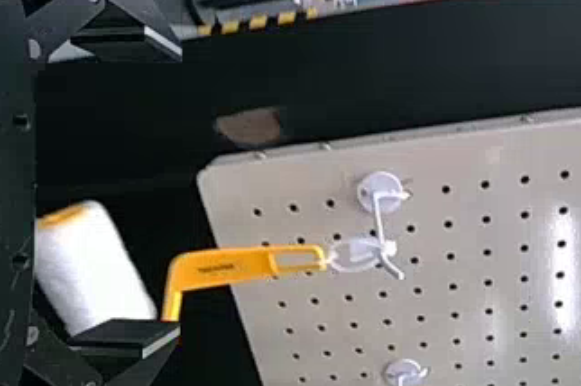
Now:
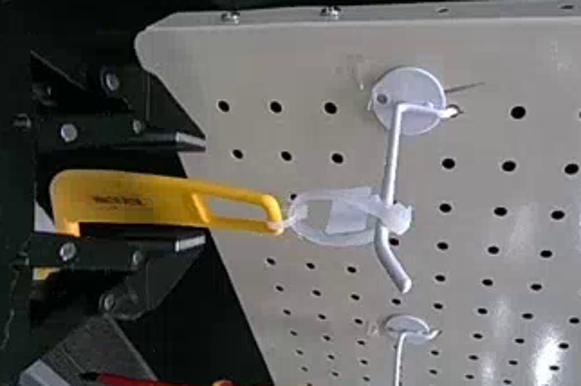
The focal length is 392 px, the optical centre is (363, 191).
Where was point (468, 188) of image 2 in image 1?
[426, 244]
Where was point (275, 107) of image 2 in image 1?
[293, 208]
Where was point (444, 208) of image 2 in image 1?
[414, 260]
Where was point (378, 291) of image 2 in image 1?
[377, 341]
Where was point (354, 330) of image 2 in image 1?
[361, 385]
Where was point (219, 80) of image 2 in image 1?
[253, 195]
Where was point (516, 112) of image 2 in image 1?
[445, 189]
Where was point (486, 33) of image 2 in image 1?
[418, 147]
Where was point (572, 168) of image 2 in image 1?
[486, 219]
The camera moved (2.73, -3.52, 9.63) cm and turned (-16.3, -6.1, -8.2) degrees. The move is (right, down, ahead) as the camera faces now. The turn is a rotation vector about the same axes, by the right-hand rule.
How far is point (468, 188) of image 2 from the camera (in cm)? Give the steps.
Same point in image 1: (426, 244)
Lens distortion: small
Without the rotation = (426, 244) rotated by (16.3, 6.1, 8.2) degrees = (469, 144)
Shift in y = 144 − 188 = -44 px
Pixels from centre = 144 − 191 = -47 px
Depth = (focal length × move down − pixels from centre × move ahead) ÷ shift = (392 × (-3.52) − (-47) × 9.63) ÷ (-44) = (-1379.84 − (-452.61)) ÷ (-44) = -927.23 ÷ (-44) = 21.1 cm
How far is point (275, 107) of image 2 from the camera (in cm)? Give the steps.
Same point in image 1: (293, 208)
Lens distortion: small
Without the rotation = (293, 208) rotated by (16.3, 6.1, 8.2) degrees = (340, 88)
Shift in x = 340 − 275 = 65 px
Pixels from centre = 340 − 363 = -23 px
Depth = (focal length × move right − pixels from centre × move ahead) ÷ shift = (392 × 2.73 − (-23) × 9.63) ÷ 65 = (1070.16 − (-221.49)) ÷ 65 = 1291.65 ÷ 65 = 19.9 cm
